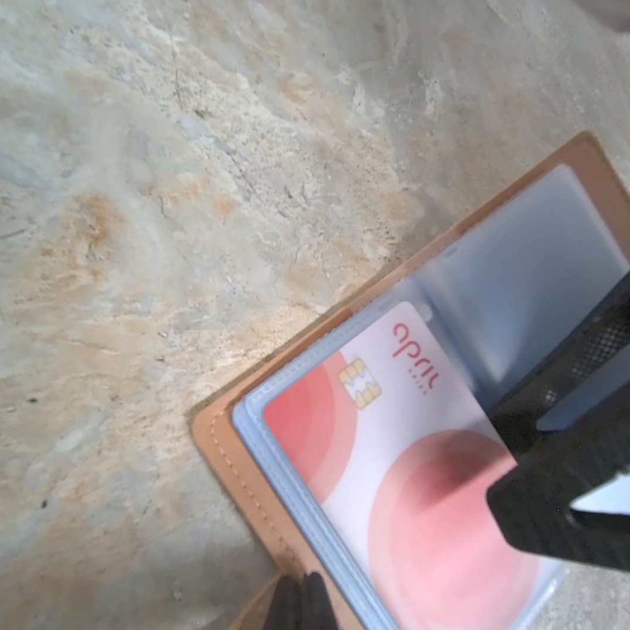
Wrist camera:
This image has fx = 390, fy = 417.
[request] Compute the real length of the pink card seen at (383, 431). Use inches. Tell me briefly.
[reply] It comes to about 3.5 inches.
[request] Depth reading at the pink card seen at (383, 431), in inches? Tell me briefly.
[reply] Roughly 4.2 inches from the viewpoint.
